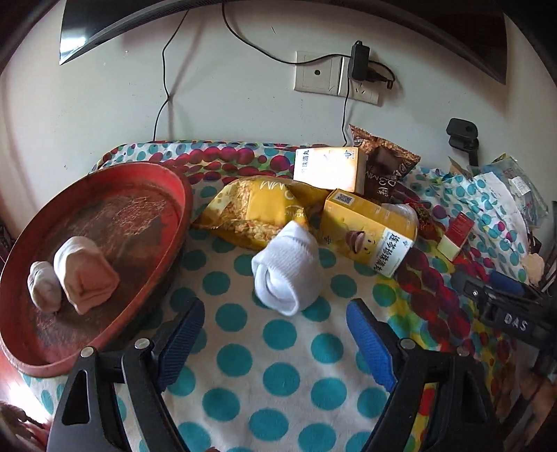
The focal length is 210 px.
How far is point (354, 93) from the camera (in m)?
0.322
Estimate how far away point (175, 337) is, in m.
0.076
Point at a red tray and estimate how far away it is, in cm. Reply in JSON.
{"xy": [130, 255], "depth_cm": 19.0}
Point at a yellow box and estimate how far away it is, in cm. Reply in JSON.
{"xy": [369, 229], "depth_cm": 17.2}
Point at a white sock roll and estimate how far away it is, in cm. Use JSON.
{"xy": [285, 271], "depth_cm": 12.3}
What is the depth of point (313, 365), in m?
0.130
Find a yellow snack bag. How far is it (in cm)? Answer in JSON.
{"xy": [251, 212], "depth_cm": 18.9}
